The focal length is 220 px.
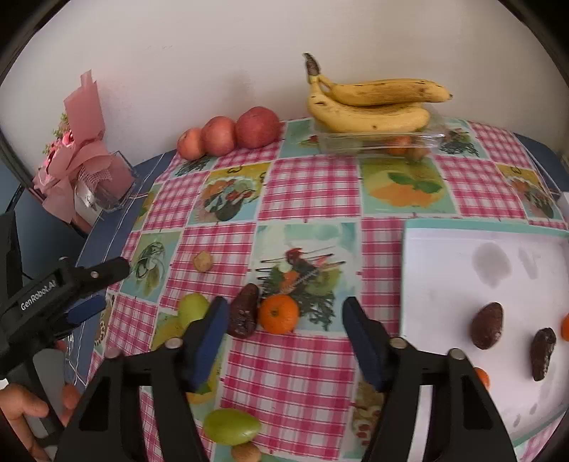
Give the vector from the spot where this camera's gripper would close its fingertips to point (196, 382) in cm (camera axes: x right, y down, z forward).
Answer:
(-3.2, 1.3, -6.8)

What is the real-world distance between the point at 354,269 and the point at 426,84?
0.879 feet

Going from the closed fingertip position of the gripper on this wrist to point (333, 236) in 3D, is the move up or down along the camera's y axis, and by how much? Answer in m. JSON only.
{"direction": "up", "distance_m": 0.045}

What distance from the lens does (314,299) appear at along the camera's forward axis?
20.3 cm

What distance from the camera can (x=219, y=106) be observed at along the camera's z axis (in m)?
0.383

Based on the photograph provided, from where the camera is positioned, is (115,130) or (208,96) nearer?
(208,96)

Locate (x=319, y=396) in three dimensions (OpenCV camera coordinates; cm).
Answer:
(3.2, 13.3, 15.5)

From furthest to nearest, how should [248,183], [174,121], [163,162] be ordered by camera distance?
[163,162] > [174,121] > [248,183]

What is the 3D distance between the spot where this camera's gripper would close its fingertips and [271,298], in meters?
0.061

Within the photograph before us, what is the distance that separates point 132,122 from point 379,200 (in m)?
0.630

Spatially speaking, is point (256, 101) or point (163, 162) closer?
point (256, 101)

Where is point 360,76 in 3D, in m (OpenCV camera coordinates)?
(0.134, -0.292, 0.280)

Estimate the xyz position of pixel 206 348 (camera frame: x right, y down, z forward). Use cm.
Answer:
(-3.1, 4.2, 7.7)

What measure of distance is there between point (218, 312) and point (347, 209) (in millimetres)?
187

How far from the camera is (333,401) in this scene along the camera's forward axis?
149 mm

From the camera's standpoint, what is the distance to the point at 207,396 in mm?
178

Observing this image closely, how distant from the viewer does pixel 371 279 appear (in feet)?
0.642

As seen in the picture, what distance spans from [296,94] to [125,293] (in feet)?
1.529

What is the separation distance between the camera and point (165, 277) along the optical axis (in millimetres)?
275

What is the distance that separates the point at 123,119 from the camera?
1.350 feet

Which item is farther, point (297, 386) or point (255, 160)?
point (255, 160)

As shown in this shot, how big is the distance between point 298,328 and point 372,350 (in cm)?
12.9

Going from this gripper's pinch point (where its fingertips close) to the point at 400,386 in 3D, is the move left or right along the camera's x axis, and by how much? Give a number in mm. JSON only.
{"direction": "right", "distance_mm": 35}

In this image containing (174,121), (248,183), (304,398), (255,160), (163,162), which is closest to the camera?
(304,398)

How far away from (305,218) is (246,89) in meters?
0.306

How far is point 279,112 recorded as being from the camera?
380 millimetres

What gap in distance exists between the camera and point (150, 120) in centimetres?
42.2
